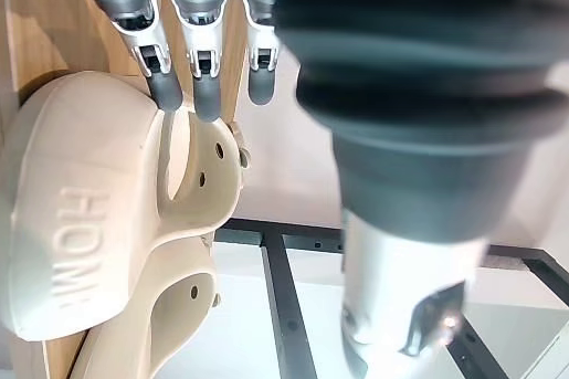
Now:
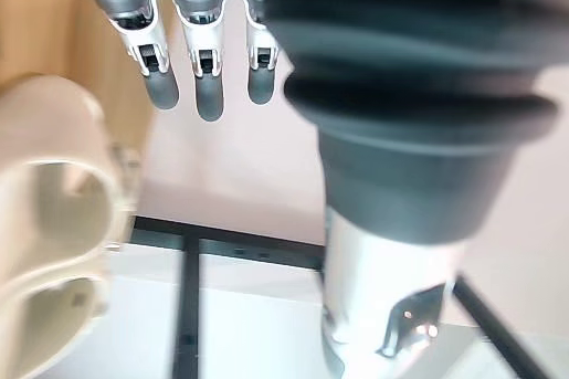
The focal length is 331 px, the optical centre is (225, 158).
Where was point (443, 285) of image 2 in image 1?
on the gripper
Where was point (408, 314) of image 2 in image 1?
on the gripper
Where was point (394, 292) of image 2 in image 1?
on the gripper
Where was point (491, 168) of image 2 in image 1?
on the gripper
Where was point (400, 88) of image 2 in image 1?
on the gripper
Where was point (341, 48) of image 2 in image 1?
on the gripper
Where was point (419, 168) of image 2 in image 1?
on the gripper
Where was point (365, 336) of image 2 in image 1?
on the gripper
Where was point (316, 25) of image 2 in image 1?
on the gripper
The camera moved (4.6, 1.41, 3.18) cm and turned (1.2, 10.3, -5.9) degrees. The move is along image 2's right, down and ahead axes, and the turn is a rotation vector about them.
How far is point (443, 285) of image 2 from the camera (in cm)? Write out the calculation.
Match in image 1: it moves with the camera, so can't triangulate
Estimated depth ~ 6.8 cm
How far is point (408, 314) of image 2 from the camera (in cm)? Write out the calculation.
Match in image 1: it moves with the camera, so can't triangulate
Estimated depth ~ 7.3 cm
